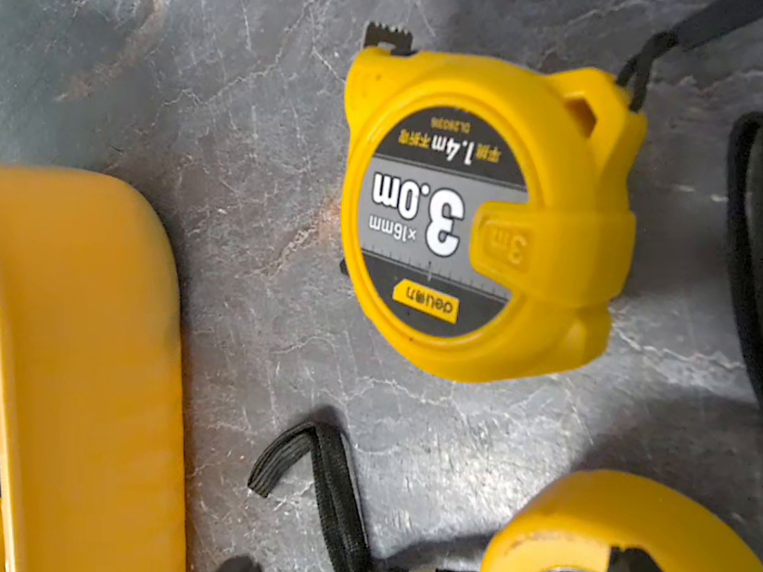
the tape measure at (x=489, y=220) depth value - 0.11 m
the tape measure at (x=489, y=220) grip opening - 0.06 m
